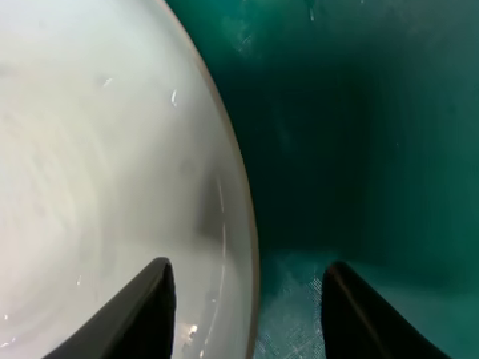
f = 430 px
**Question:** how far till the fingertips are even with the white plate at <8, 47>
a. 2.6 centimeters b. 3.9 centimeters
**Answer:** b.

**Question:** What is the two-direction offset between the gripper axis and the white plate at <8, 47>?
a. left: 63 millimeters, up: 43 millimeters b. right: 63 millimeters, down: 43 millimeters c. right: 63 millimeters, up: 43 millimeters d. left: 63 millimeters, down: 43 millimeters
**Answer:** a.

